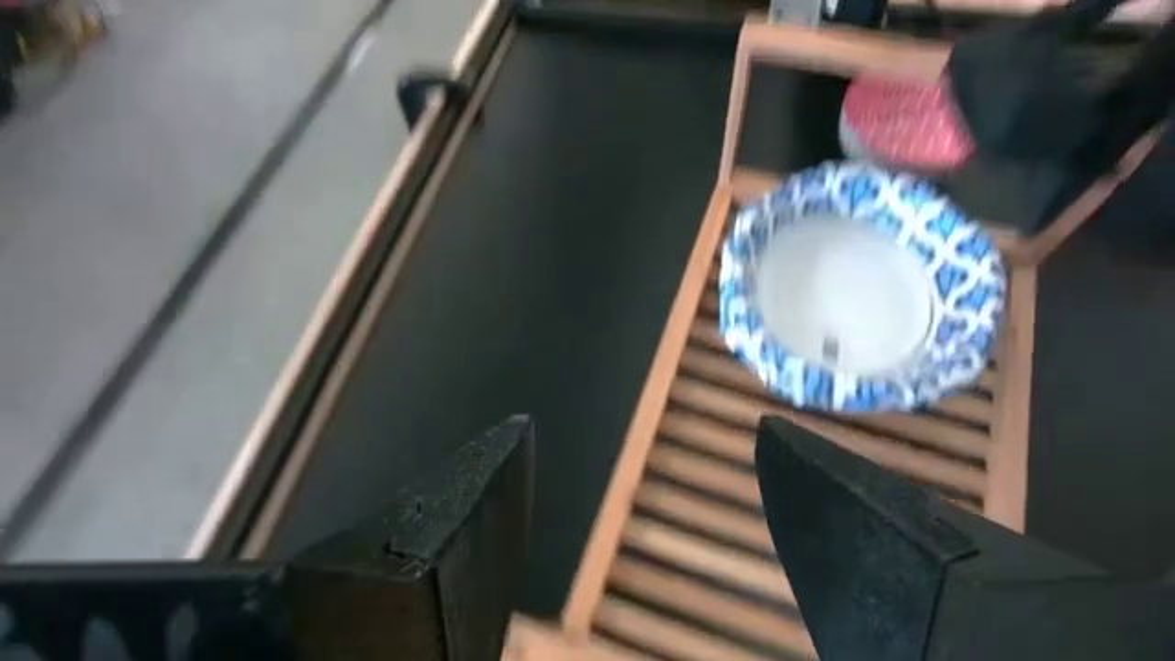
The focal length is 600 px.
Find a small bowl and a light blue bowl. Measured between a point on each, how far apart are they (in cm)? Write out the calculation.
Small bowl: pixel (863, 285), depth ≈ 43.9 cm
Light blue bowl: pixel (887, 201), depth ≈ 42.7 cm
Gap across the image ≈ 6.1 cm
Depth gap = 43.9 - 42.7 = 1.2 cm
Distance = sqrt(gap across the image^2 + depth gap^2) = sqrt(6.1^2 + 1.2^2) = 6.2 cm
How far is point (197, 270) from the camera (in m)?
1.490
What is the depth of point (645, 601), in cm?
37.8
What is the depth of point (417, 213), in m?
0.543
